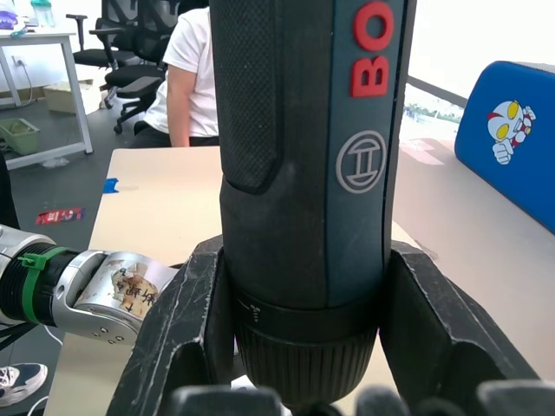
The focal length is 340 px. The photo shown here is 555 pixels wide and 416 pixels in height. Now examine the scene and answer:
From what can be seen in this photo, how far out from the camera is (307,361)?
74 mm

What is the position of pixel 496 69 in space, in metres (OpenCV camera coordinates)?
(0.378, -0.234, 0.588)

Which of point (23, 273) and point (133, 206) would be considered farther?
point (133, 206)

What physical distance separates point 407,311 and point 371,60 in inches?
1.89

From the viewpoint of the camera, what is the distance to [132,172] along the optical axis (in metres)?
0.52

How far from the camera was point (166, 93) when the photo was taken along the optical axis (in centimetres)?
120.0

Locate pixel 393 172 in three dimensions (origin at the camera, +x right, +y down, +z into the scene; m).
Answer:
(0.022, -0.006, 0.065)

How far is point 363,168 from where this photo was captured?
0.06 meters

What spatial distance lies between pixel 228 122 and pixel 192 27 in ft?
3.72

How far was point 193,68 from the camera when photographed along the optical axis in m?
1.07

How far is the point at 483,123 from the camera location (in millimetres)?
605

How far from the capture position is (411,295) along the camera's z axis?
67 mm

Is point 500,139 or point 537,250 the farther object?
point 500,139

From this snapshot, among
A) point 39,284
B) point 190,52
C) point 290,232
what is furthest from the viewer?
point 190,52

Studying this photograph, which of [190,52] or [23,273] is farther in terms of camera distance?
[190,52]

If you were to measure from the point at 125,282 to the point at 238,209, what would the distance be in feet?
0.62

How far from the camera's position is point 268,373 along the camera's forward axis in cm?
8.0

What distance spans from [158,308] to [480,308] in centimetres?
5.9

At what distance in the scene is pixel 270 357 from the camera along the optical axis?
0.08 metres

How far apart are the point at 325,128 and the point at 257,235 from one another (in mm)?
24

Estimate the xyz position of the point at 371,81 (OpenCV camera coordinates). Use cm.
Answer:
(1.6, -2.1, 5.7)

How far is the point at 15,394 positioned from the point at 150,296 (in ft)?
3.27

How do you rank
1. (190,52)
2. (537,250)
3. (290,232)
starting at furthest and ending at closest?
(190,52)
(537,250)
(290,232)
